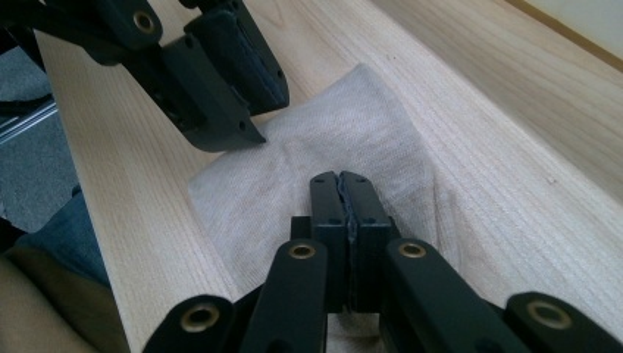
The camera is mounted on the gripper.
From the viewpoint of this photo, the surface at 163,38 is 0.180m away.
As far as I can tell, the surface at 559,166 is 0.114m from the camera.
The 3D distance between the surface at 529,281 and the surface at 265,237 comes to 0.087m.
Between the surface at 529,281 and the surface at 102,78, the more distant from the lens is the surface at 102,78.
The distance between the camera and the surface at 265,237 comes out to 0.105m.
Weighing the surface at 115,221 against the surface at 562,239 for camera distance, the nearer is the surface at 562,239.
The surface at 559,166 and the surface at 102,78 are 0.221m apart.
